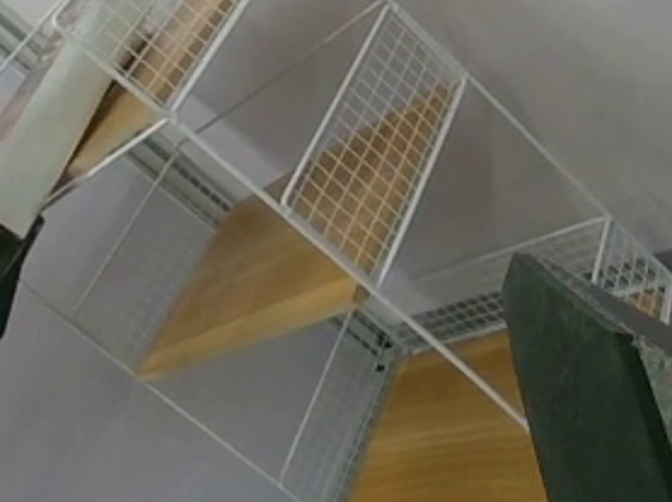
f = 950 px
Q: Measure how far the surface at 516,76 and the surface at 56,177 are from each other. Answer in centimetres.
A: About 34.4 centimetres, straight-line.
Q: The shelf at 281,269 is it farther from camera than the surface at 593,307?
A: Yep
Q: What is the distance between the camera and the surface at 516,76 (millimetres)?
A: 700 millimetres from the camera.
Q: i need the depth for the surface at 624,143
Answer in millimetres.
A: The camera is 714 millimetres from the surface at 624,143.
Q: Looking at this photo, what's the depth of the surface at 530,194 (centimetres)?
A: Looks like 79.9 centimetres.
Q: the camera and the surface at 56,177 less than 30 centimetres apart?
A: Nope
